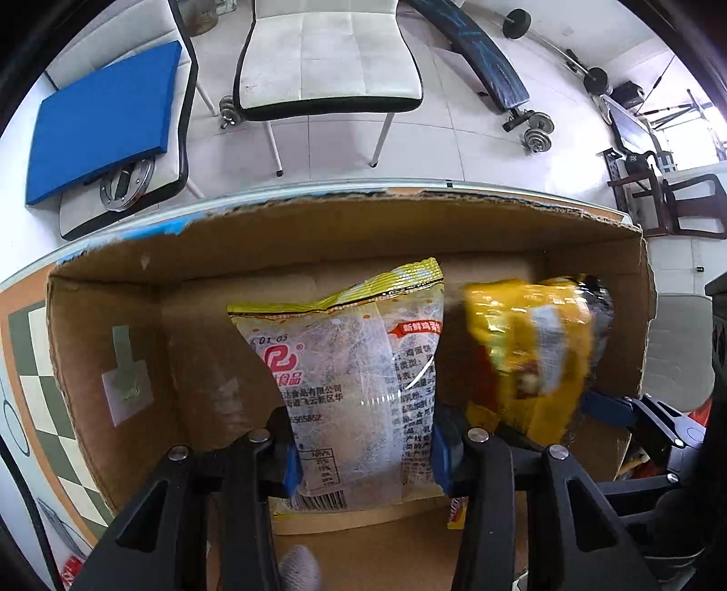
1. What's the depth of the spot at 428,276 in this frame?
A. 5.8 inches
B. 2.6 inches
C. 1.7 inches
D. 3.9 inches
D
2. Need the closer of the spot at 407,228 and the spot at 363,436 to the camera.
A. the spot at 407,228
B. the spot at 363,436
B
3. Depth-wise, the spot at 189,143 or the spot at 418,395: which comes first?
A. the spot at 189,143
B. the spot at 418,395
B
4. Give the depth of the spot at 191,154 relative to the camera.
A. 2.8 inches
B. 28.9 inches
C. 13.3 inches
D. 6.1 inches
B
